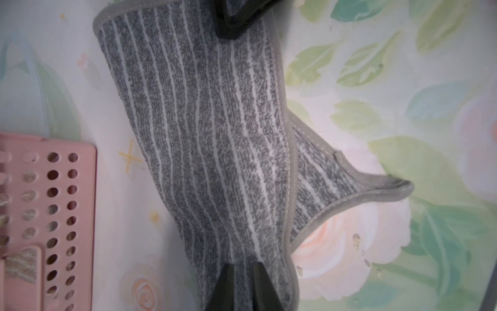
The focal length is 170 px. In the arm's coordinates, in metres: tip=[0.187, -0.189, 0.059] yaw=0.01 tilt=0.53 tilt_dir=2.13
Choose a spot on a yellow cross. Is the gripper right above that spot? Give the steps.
Yellow cross: pixel (130, 158)
Where the gripper would land: (259, 232)
Gap right in the picture ≈ -0.133 m
Gap up in the picture ≈ 0.052 m
Picture right, in the arm's axes = (cos(yaw), sin(yaw)) = (cos(0.01), sin(0.01)) = (1.000, 0.010)
Picture up, in the arm's axes = (-sin(yaw), cos(yaw)) = (-0.010, 1.000)
Move = gap right × picture right + gap up × picture up = -0.133 × (1.000, 0.010) + 0.052 × (-0.010, 1.000) = (-0.134, 0.051) m
Target = tip + move = (0.187, -0.189) + (-0.134, 0.051) = (0.053, -0.138) m
Distance to move = √((-0.134)² + 0.051²) = 0.143 m
Lined up (within 0.02 m)? 0.143 ≥ 0.02, so no
